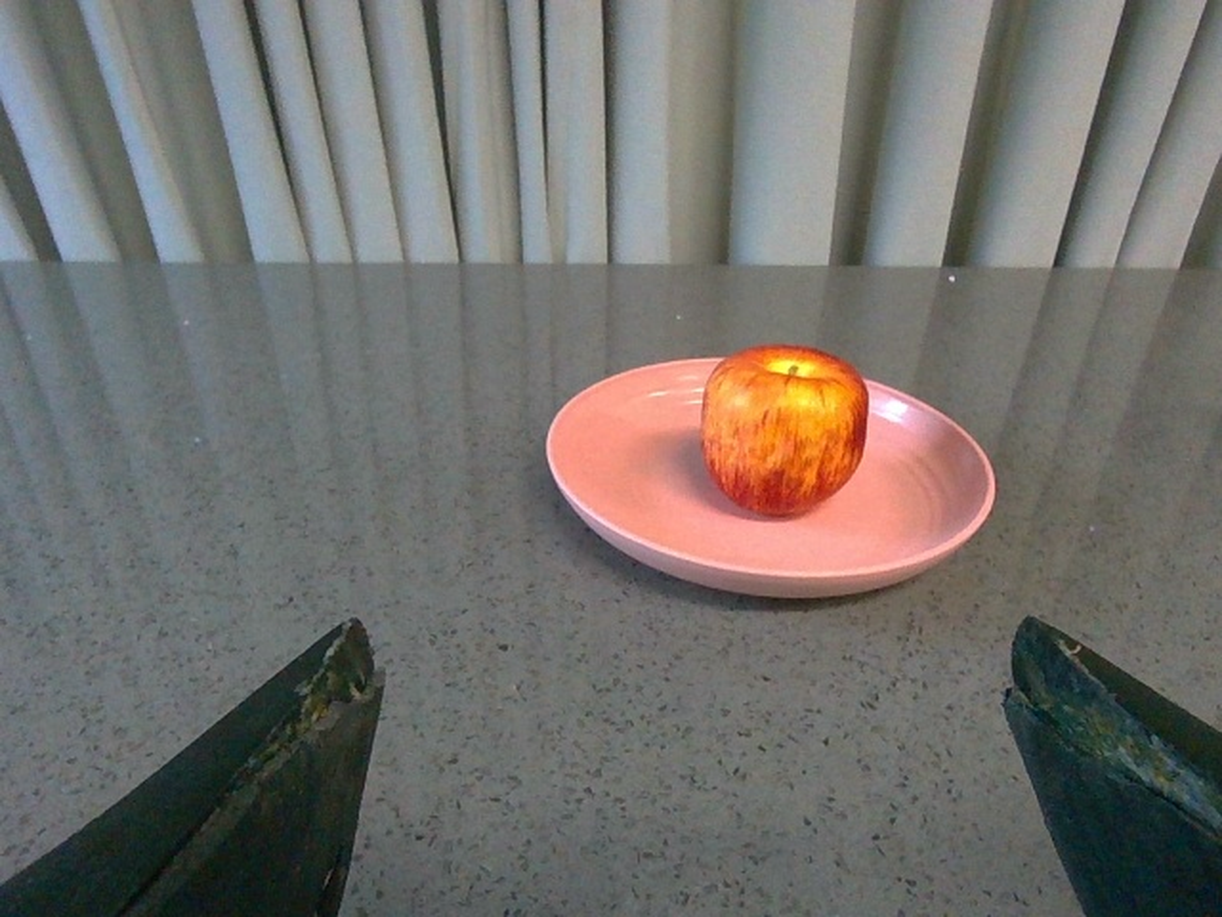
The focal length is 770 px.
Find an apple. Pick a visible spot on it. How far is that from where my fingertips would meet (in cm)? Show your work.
Where the fingertips would meet: at (677, 630), depth ≈ 10.2 cm
Apple: at (787, 405), depth ≈ 29.2 cm
Ahead = object depth - fingertip depth = 29.2 - 10.2 = 19.0 cm
Right of the fingertips ≈ 5.9 cm
Down from the fingertips ≈ -4.6 cm
Straight-line distance = √(ahead² + right² + down²) = √(19.0² + 5.9² + (-4.6)²) = 20.4 cm
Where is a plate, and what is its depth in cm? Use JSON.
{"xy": [625, 463], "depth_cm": 36.6}
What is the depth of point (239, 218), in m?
0.71
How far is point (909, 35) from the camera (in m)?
0.62
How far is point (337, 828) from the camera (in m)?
0.09
